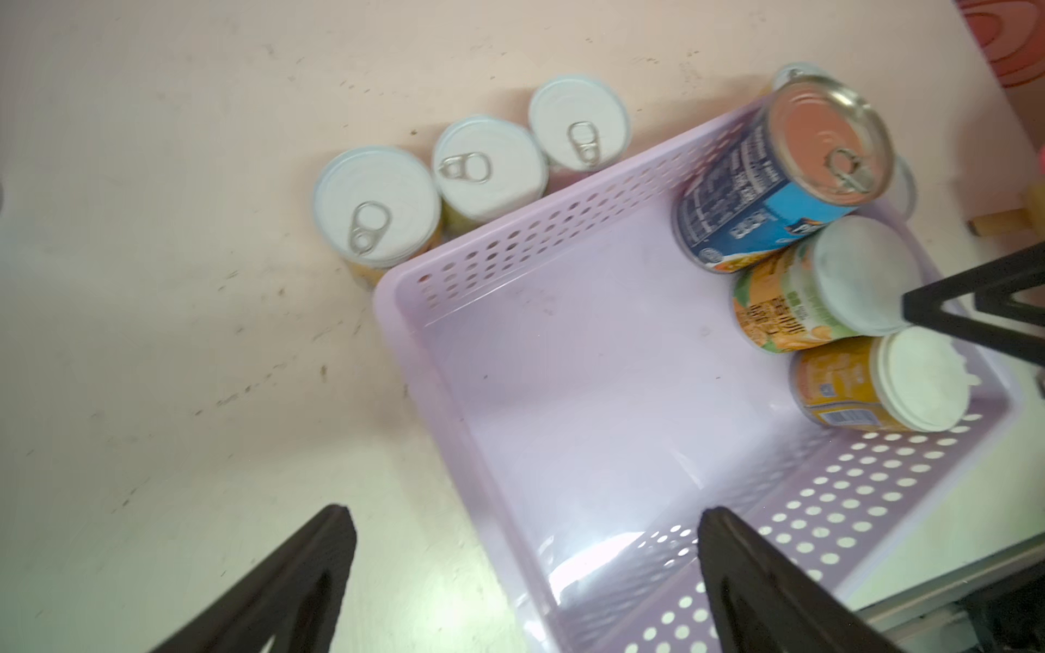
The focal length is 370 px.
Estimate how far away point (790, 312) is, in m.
0.26
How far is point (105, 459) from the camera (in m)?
0.22
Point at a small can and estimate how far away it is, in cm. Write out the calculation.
Position in the image: (807, 164)
Opposite edges: (749, 124), (809, 234)
Apparent size = √((809 - 749)² + (234 - 124)²) = 125 px
Actual size ≈ 7.6 cm
Distance = focal length · actual size / apparent size = 370 · 7.6 / 125 = 22.5 cm
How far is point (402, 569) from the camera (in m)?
0.23
